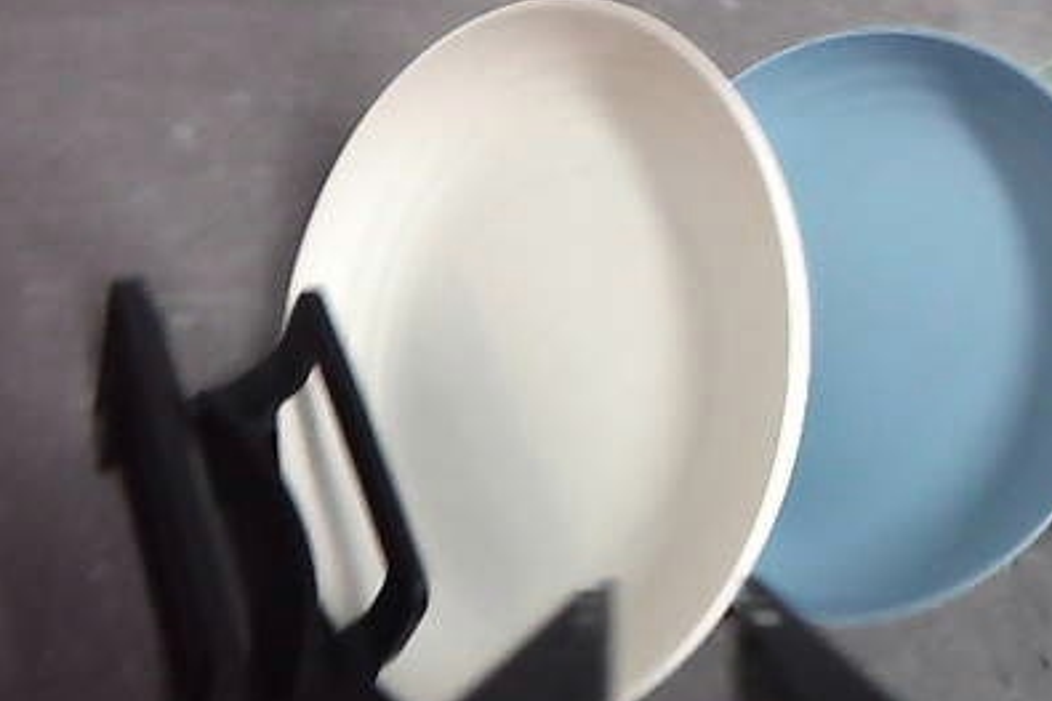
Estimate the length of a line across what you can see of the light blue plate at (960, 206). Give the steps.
True size ≈ 18.4 cm
Edge pixels: (931, 33), (953, 592)
Size in pixels = √((953 − 931)² + (592 − 33)²) = 559 px
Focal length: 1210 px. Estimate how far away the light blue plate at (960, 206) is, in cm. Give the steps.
Depth = focal length × true size / size in pixels = 1210 × 18.4 / 559 = 39.8 cm
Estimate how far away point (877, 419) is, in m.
0.41
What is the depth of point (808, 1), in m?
0.72
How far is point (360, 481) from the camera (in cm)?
33.7
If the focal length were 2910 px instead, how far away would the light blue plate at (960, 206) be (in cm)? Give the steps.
Depth = focal length × true size / size in pixels = 2910 × 18.4 / 559 = 95.8 cm
